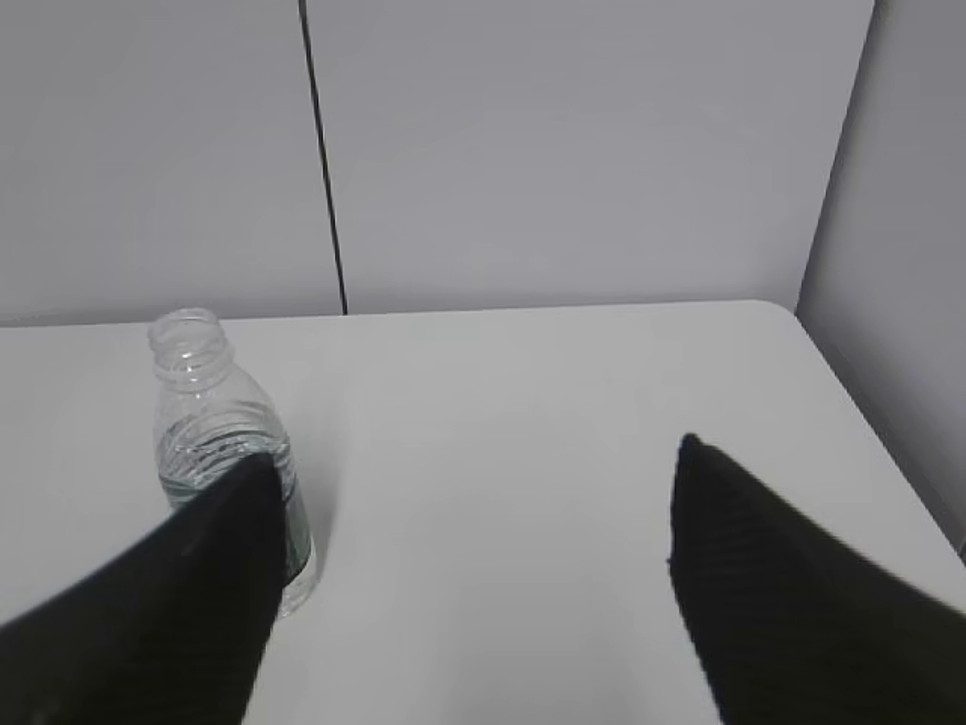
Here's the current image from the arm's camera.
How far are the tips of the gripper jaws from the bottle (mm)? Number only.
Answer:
247
